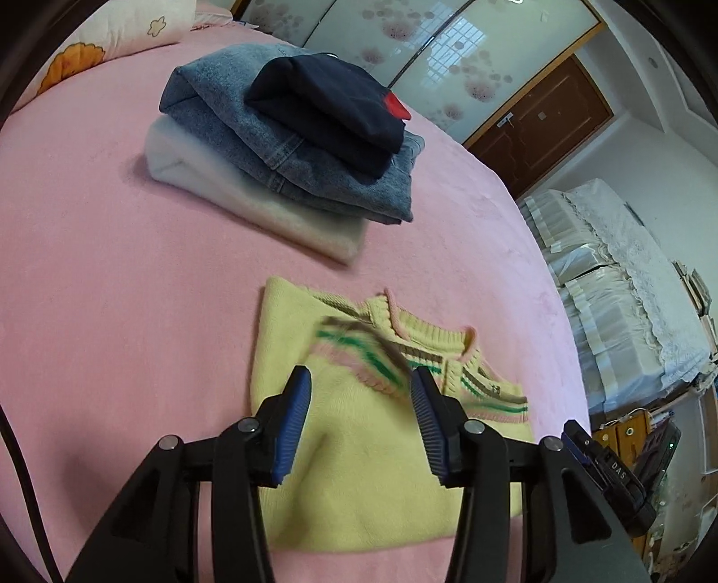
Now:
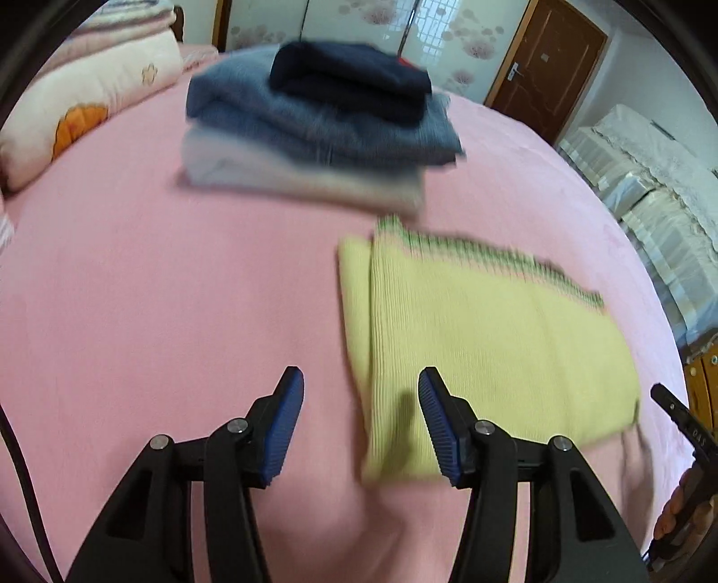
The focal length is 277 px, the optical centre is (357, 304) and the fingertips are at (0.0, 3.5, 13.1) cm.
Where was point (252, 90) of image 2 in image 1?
[227, 99]
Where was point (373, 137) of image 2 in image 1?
[327, 180]
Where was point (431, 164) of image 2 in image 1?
[376, 220]
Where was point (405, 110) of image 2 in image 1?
[368, 160]
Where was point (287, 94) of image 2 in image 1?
[259, 112]
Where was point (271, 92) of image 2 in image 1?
[244, 106]
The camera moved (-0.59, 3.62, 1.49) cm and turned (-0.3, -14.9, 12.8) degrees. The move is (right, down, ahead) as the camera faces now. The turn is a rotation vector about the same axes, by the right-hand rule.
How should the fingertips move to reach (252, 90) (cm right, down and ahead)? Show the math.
Match in image 1: (227, 99)
Lens distortion: too large to triangulate
Estimated depth ≈ 16.6 cm
Right of the camera ≈ -8.7 cm
Down from the camera ≈ -17.8 cm
Offset = (right, down, depth) - fingertips = (-8.7, -17.8, 16.6) - (0.0, 3.5, 13.1) = (-8.7, -21.3, 3.5) cm
Between the fingers? no
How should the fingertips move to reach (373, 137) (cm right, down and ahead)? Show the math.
Match in image 1: (327, 180)
Lens distortion: too large to triangulate
Estimated depth ≈ 20.5 cm
Right of the camera ≈ 1.4 cm
Down from the camera ≈ -14.3 cm
Offset = (right, down, depth) - fingertips = (1.4, -14.3, 20.5) - (0.0, 3.5, 13.1) = (1.4, -17.8, 7.4) cm
Between the fingers? no
